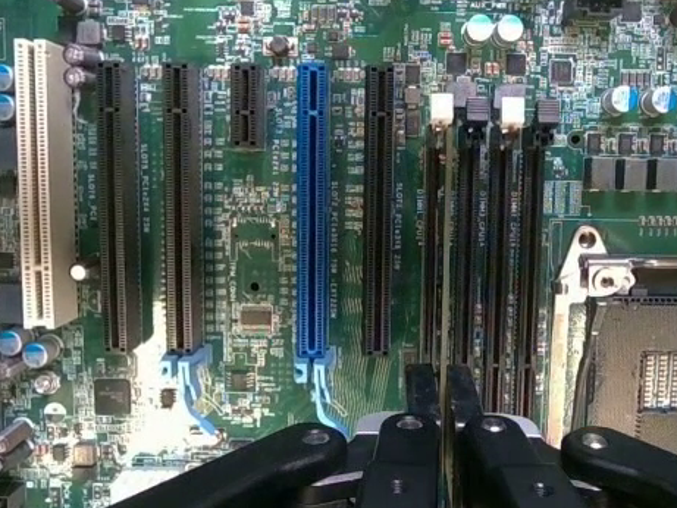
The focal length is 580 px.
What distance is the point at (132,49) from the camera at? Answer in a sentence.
The camera sees the point at (132,49) at a depth of 18 centimetres.

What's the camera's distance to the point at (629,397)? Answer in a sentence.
Seen from the camera, the point at (629,397) lies at a depth of 18 centimetres.

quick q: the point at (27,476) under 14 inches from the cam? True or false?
True

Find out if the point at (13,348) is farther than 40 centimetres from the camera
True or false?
False

